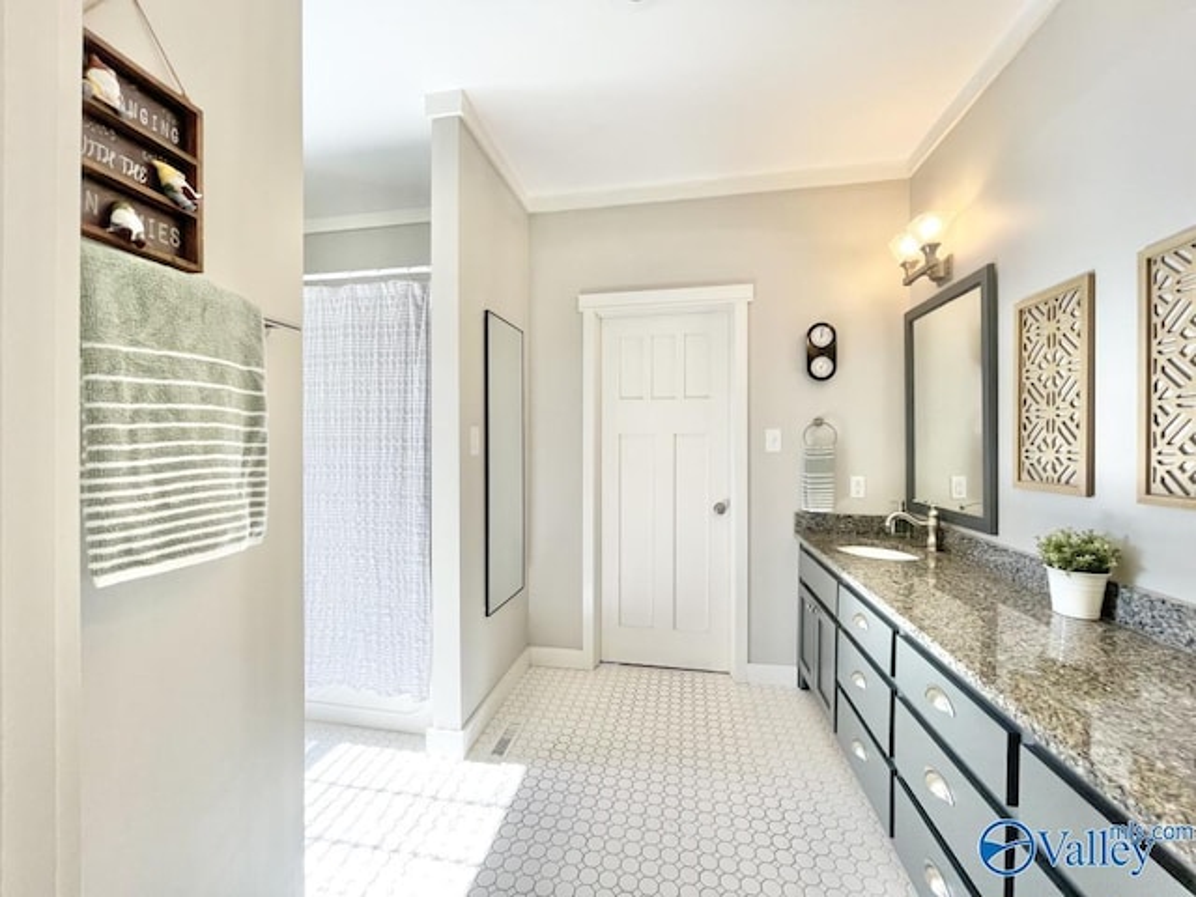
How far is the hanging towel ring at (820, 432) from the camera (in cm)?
256.1
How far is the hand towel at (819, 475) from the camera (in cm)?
251.4
